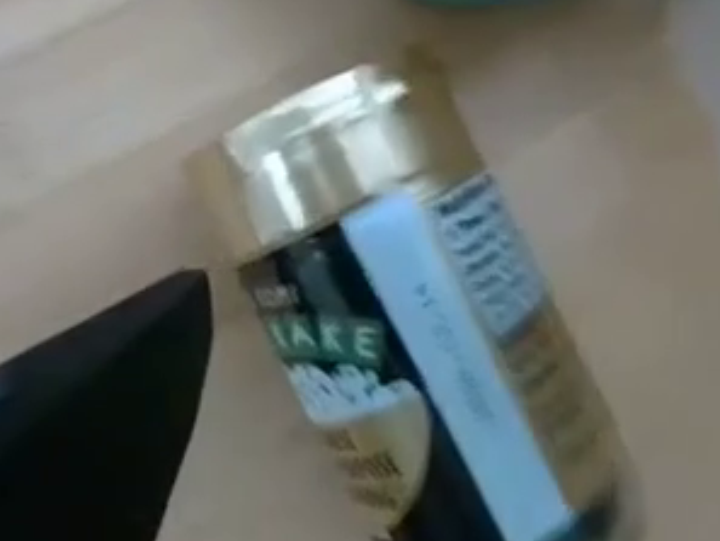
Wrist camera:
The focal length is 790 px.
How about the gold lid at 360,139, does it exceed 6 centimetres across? No.
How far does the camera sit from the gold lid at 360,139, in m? 0.145 metres.
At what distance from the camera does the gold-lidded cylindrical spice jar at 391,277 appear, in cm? 14.3 centimetres.
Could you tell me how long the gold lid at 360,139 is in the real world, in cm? 5.1 centimetres.
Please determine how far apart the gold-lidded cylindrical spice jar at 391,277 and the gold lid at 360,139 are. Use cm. 2.6 centimetres.
